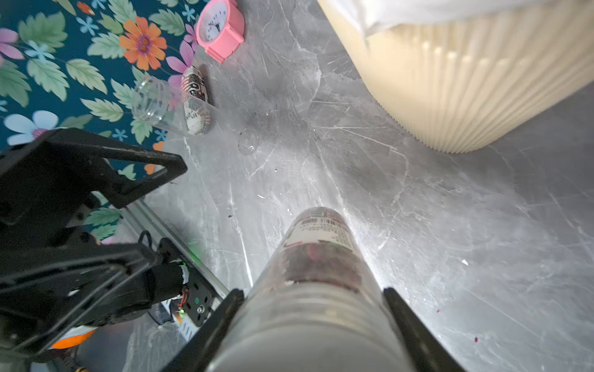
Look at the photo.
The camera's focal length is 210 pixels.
Q: Pixel x=486, y=68 and pixel x=522, y=315: distance? (in metres)
A: ~0.256 m
Q: Tell me the distance from the viewpoint to pixel x=486, y=68. (in metres)
A: ~0.077 m
Q: Quick one: pixel x=168, y=205 nearer the lens than pixel x=286, y=187?
A: No
Q: Any idea how far pixel x=168, y=205 is from pixel x=236, y=234? (in metres)
A: ~0.228 m
Q: what is the distance from camera to pixel x=103, y=68 minus the distance to pixel x=383, y=152
(in metres)
A: ~0.174 m
